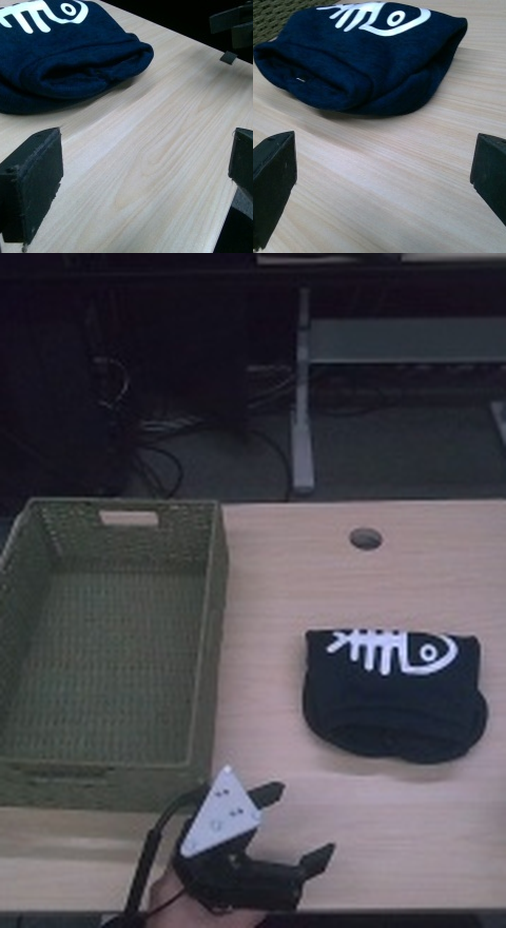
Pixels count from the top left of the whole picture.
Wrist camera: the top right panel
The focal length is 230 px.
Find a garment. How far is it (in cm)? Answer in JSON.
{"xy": [365, 58], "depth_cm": 21.1}
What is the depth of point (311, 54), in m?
0.24
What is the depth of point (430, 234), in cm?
13.2
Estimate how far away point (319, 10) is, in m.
0.30
